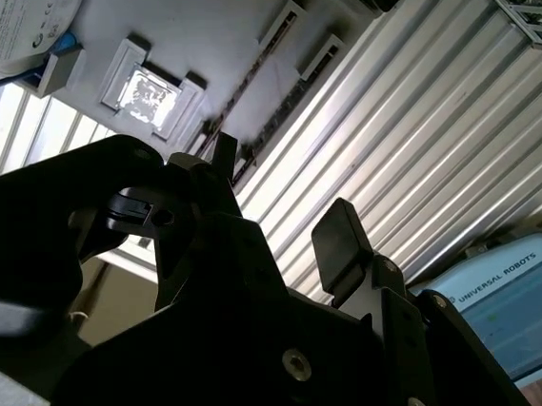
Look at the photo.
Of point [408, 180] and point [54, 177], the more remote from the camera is point [408, 180].
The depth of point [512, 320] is 40 cm.
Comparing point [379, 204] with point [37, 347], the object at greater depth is point [379, 204].
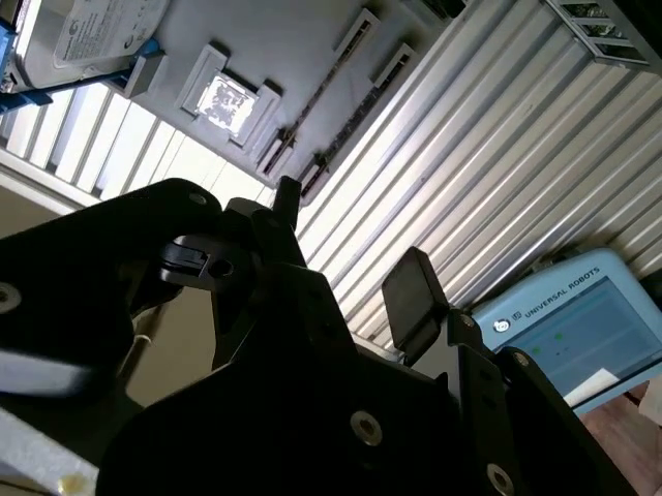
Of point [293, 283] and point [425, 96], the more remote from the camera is point [425, 96].
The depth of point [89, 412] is 6 cm.
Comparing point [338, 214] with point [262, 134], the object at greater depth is point [338, 214].
